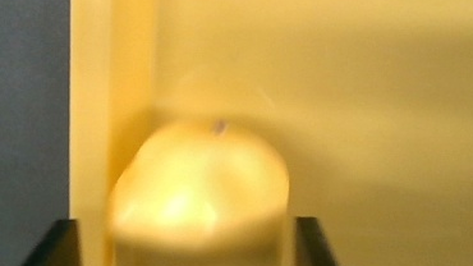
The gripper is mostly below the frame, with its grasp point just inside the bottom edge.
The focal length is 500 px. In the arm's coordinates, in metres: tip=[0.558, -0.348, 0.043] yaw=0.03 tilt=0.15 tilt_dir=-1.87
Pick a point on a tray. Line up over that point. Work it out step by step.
Tray: at (400, 10)
Going straight down, the gripper lands at: (188, 258)
Gap right in the image: about 0.077 m
Gap up in the image: about 0.078 m
Image right, in the arm's axes = (cos(yaw), sin(yaw)) = (cos(0.03), sin(0.03)) = (1.000, 0.030)
Image up, in the arm's axes = (-sin(yaw), cos(yaw)) = (-0.030, 1.000)
Move = gap right * image right + gap up * image up = 0.077 * (1.000, 0.030) + 0.078 * (-0.030, 1.000) = (0.075, 0.080) m
Goal = tip + move = (0.558, -0.348) + (0.075, 0.080) = (0.633, -0.268) m
Length of the move = sqrt(0.075^2 + 0.080^2) = 0.110 m
Lined up to begin with (within 0.02 m)? 0.110 >= 0.02, so no
